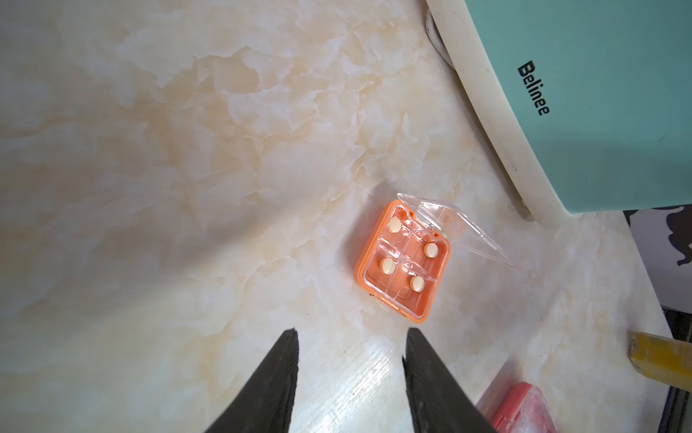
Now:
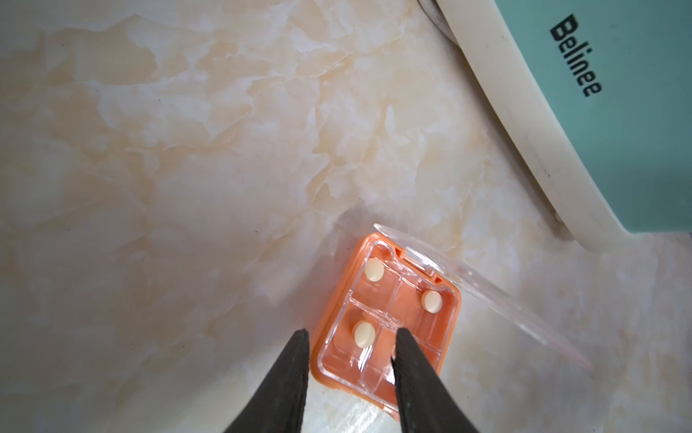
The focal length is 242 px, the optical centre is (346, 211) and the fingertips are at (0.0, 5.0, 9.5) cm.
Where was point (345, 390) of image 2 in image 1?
[376, 296]
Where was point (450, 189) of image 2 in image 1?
[446, 176]
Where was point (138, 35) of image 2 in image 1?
[248, 60]
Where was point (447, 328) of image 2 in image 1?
[441, 267]
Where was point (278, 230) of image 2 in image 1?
[333, 195]
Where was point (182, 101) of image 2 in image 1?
[275, 105]
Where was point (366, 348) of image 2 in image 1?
[389, 275]
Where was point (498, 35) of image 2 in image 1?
[484, 67]
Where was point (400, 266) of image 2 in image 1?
[412, 223]
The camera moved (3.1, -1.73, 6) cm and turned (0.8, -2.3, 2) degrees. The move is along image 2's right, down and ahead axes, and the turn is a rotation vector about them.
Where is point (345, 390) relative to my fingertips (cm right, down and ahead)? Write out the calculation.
Match in image 1: (376, 296)
Lens distortion: small
Without the rotation = (376, 296) rotated by (-0.8, 2.3, -2) degrees = (389, 299)
Parallax in y = 299 − 390 = -91 px
Pixels from centre = 299 − 211 = 88 px
Depth = (focal length × move down − pixels from centre × move ahead) / parallax = (242 × (-1.73) − 88 × 6) / (-91) = (-418.66 − 528) / (-91) = -946.66 / (-91) = 10.4 cm
Right of the camera ≈ -0.1 cm
Down from the camera ≈ 7.2 cm
Offset = (right, down, depth) − fingertips = (-0.1, 7.2, 10.4) − (0.0, 5.0, 9.5) = (-0.1, 2.2, 0.9) cm
Between the fingers? no
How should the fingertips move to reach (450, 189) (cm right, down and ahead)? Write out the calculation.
Match in image 1: (446, 176)
Lens distortion: small, but non-square pixels can throw off triangulation
Estimated depth ≈ 16.4 cm
Right of the camera = (x − centre x) × depth / focal length = (450 − 346) × 16.4 / 242 = 7.0 cm
Down from the camera = (y − centre y) × depth / focal length = (189 − 211) × 16.4 / 242 = -1.5 cm
Offset = (right, down, depth) − fingertips = (7.0, -1.5, 16.4) − (0.0, 5.0, 9.5) = (7.0, -6.5, 6.9) cm
Between the fingers? no
